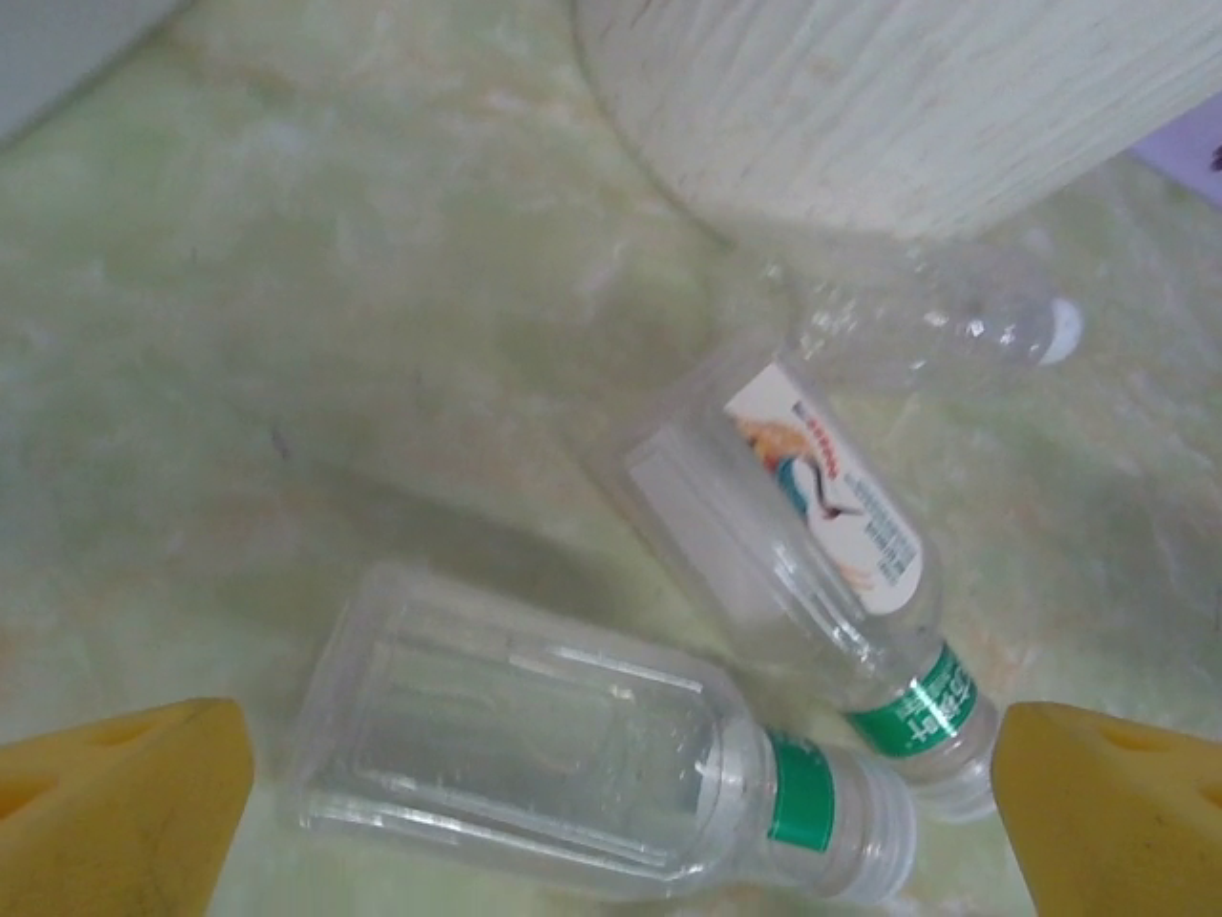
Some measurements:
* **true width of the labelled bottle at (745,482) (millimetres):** 65
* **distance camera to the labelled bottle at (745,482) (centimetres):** 20.0
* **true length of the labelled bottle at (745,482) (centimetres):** 16.0
